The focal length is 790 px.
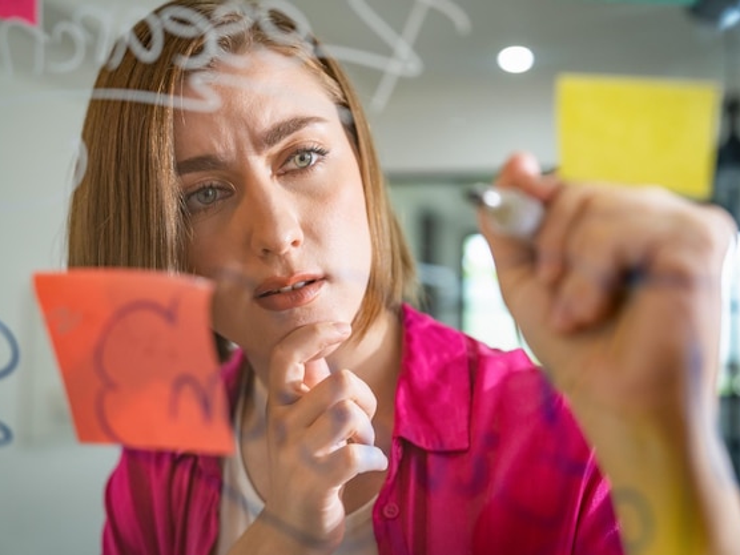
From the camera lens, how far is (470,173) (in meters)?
0.47

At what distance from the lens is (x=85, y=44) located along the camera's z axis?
0.50m

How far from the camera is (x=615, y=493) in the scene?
1.42ft

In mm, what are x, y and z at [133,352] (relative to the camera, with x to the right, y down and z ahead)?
(-140, 44, 467)

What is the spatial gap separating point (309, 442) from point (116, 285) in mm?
150

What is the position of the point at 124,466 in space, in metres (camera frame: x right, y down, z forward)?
(-0.17, 0.13, 0.54)

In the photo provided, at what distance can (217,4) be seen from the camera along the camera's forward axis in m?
0.49

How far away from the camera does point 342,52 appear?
1.60ft

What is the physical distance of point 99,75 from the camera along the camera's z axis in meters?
0.50

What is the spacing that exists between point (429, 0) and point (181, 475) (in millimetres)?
347

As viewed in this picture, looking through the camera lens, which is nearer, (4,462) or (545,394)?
(545,394)

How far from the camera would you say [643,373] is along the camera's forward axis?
15.3 inches

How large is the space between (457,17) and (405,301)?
179mm

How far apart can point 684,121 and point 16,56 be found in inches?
16.6

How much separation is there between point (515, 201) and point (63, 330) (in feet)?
0.93

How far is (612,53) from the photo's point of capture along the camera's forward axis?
1.55ft

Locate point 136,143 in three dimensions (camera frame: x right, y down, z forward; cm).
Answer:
(-14, -8, 48)

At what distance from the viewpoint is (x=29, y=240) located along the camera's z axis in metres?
0.52

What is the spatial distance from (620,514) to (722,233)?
16cm
